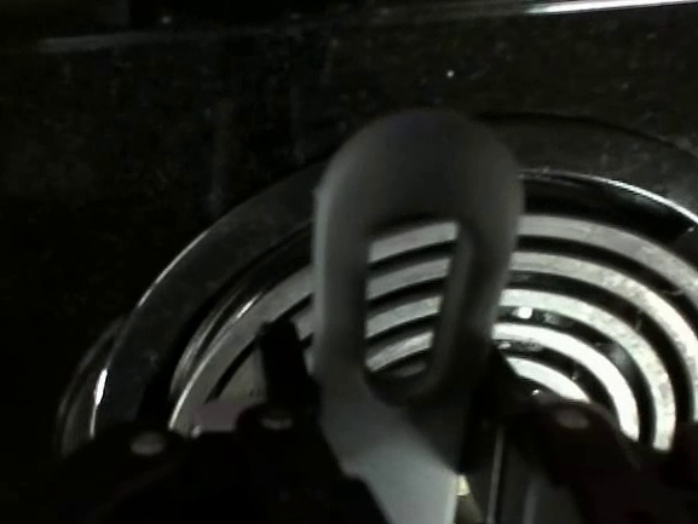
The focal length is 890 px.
Tell me the distance between the camera and the spot at pixel (x=543, y=496).
Roughly 12.6cm.

How much deeper does the spot at pixel (x=599, y=185) sit in the image than the spot at pixel (x=28, y=105)?
Roughly 4.2cm.

Estimate how far from the lens the spot at pixel (x=580, y=191) is.
Roughly 25.5cm.

how much deeper in the frame is the spot at pixel (x=179, y=408) than the spot at pixel (x=93, y=493)
Roughly 16.0cm.

Checking: how far is the spot at pixel (x=247, y=383) from my camera right now?
Roughly 26.5cm.

Work out how far the spot at pixel (x=179, y=408) is from the spot at pixel (x=599, y=185).
Roughly 13.5cm.

